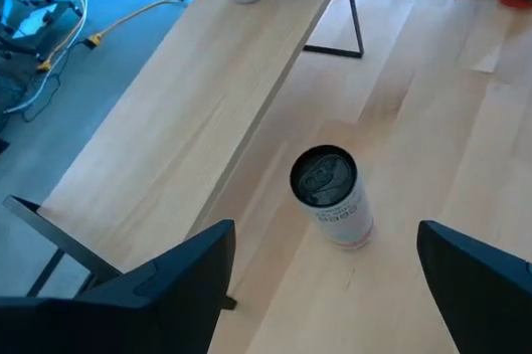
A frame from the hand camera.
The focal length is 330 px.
What would you say the width of the white canned beverage is in inches?
1.9 inches
How much distance separates the camera from the white canned beverage in inches?
10.0 inches
